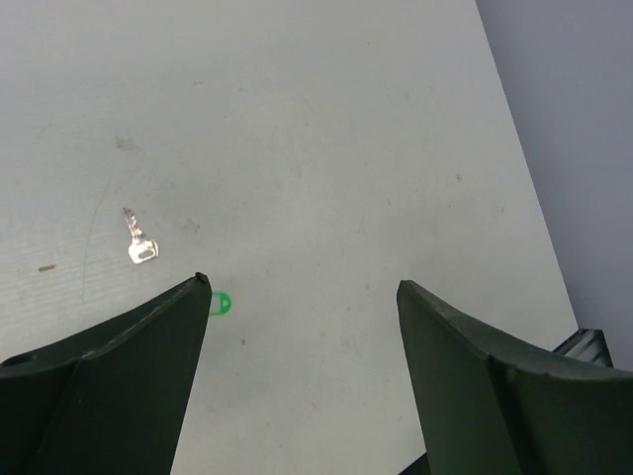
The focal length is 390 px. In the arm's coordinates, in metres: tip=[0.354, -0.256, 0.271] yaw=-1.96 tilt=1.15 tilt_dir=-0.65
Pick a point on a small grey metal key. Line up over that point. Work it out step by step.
Small grey metal key: at (139, 242)
Going straight down, the gripper lands at: (177, 304)
Gap right in the image ≈ -0.038 m
Gap up in the image ≈ 0.055 m
Image right, in the arm's axes = (cos(yaw), sin(yaw)) = (cos(-1.96), sin(-1.96)) = (-0.379, -0.925)
Image up, in the arm's axes = (-sin(yaw), cos(yaw)) = (0.925, -0.379)
Move = gap right · image right + gap up · image up = -0.038 · (-0.379, -0.925) + 0.055 · (0.925, -0.379) = (0.065, 0.014) m
New position = tip + move = (0.354, -0.256) + (0.065, 0.014) = (0.419, -0.242) m
Distance to move = √(0.065² + 0.014²) = 0.066 m
Lined up to begin with (within 0.02 m)? 0.066 ≥ 0.02, so no
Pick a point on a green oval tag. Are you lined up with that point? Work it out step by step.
Green oval tag: at (223, 304)
Going straight down, the gripper lands at: (177, 304)
Gap right in the image ≈ 0.045 m
Gap up in the image ≈ 0.001 m
Image right, in the arm's axes = (cos(yaw), sin(yaw)) = (cos(-1.96), sin(-1.96)) = (-0.379, -0.925)
Image up, in the arm's axes = (-sin(yaw), cos(yaw)) = (0.925, -0.379)
Move = gap right · image right + gap up · image up = 0.045 · (-0.379, -0.925) + 0.001 · (0.925, -0.379) = (-0.016, -0.042) m
New position = tip + move = (0.354, -0.256) + (-0.016, -0.042) = (0.338, -0.298) m
Distance to move = √((-0.016)² + (-0.042)²) = 0.045 m
Lined up (within 0.02 m)? 0.045 ≥ 0.02, so no
